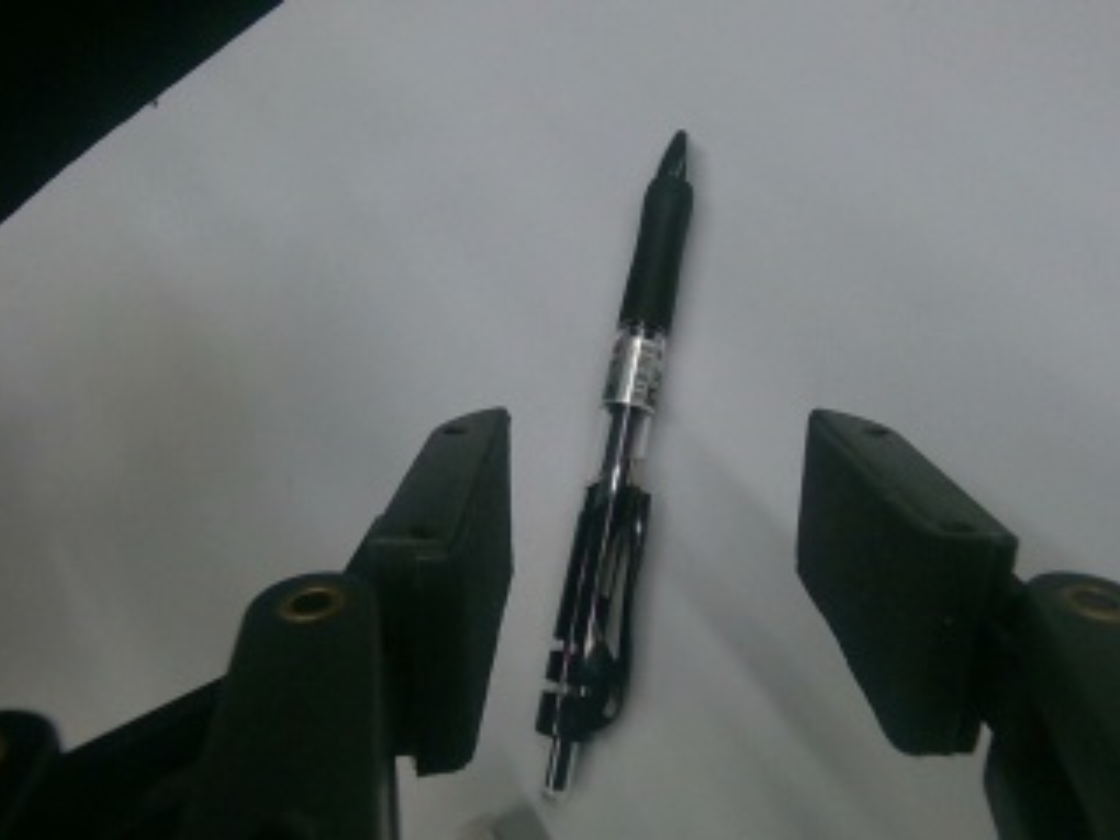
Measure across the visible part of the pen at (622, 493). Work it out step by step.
True size ≈ 13.5 cm
Opposite edges: (563, 791), (685, 180)
Size in the image = √((685 - 563)² + (791 - 180)²) = 623 px
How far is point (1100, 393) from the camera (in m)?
0.146
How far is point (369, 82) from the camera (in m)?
0.237
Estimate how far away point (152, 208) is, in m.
0.243
